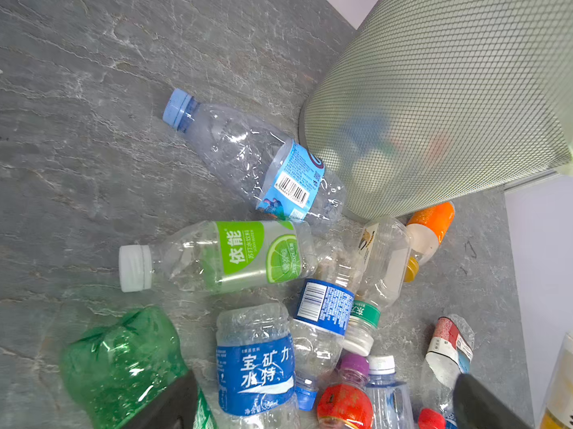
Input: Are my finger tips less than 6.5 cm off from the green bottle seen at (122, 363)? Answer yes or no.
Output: No
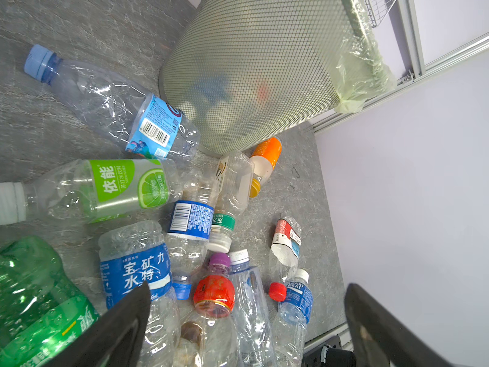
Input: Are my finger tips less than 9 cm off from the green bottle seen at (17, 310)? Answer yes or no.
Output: No
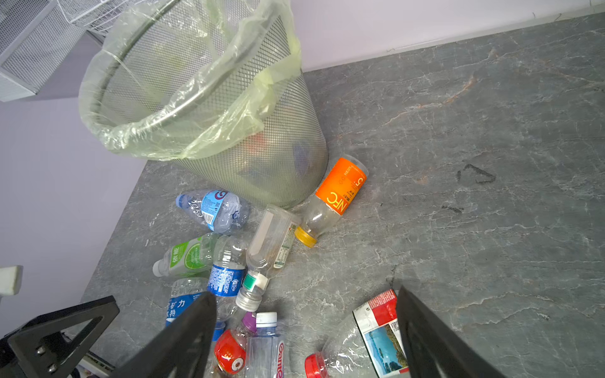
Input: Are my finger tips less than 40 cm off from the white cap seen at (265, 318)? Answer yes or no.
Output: Yes
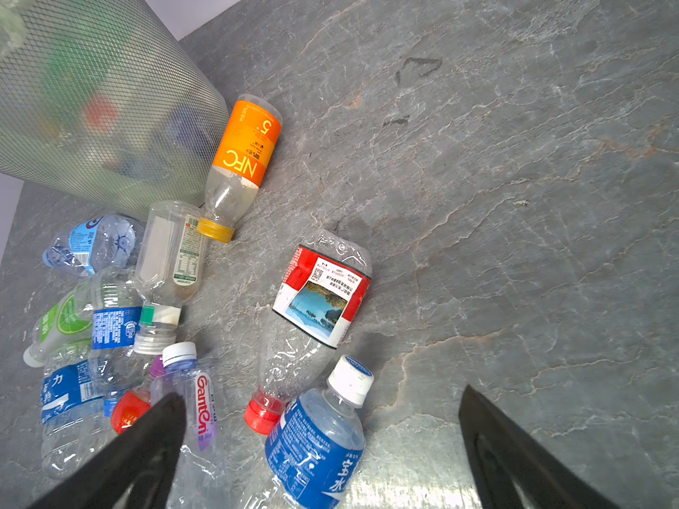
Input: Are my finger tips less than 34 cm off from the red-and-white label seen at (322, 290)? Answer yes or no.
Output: Yes
